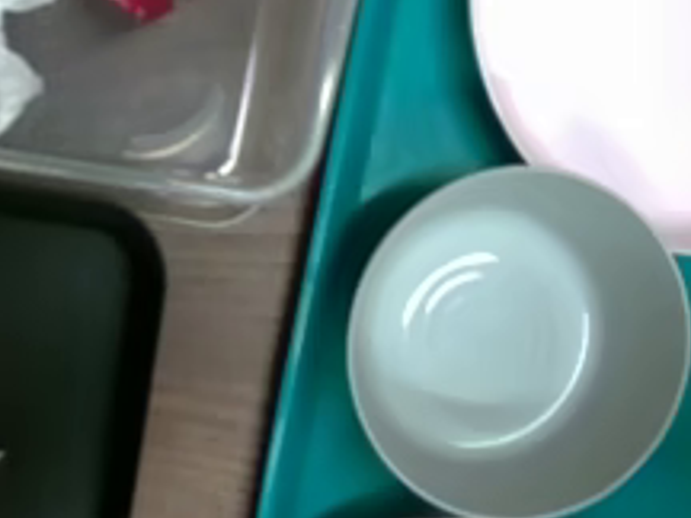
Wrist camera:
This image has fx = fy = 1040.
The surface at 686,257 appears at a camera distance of 0.42 m.
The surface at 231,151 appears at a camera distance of 0.38 m.
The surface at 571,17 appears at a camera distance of 0.40 m.
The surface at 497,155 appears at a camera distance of 0.40 m.
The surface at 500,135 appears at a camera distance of 0.40 m.
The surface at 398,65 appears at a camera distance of 0.39 m.
